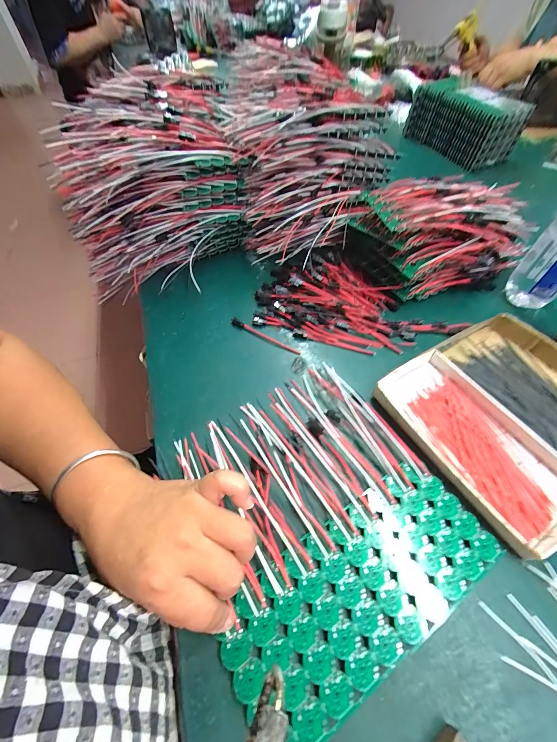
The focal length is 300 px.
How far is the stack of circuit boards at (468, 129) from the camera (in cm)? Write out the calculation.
Opposite edges: (411, 104), (516, 144)
Real span ≈ 24.6 cm
Apparent span = √((516 − 411)² + (144 − 104)²) = 112 px
Depth = focal length × real span / apparent span = 300 × 24.6 / 112 = 65.9 cm
